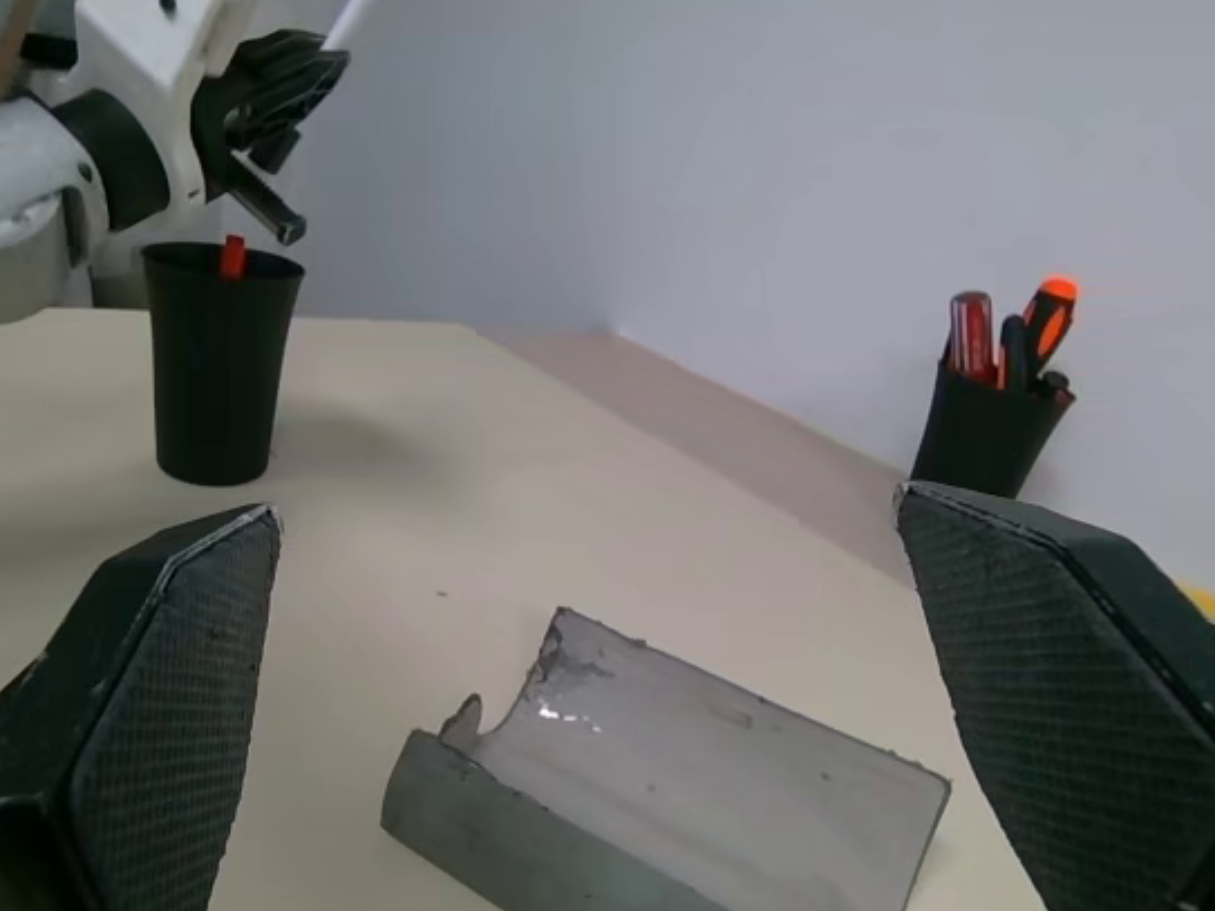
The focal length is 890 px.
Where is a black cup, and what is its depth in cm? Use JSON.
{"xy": [231, 412], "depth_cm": 45.5}
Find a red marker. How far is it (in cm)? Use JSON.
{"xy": [231, 260], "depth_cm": 41.5}
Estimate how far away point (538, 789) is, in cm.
30.8
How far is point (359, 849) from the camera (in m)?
0.273
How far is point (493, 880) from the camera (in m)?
0.260
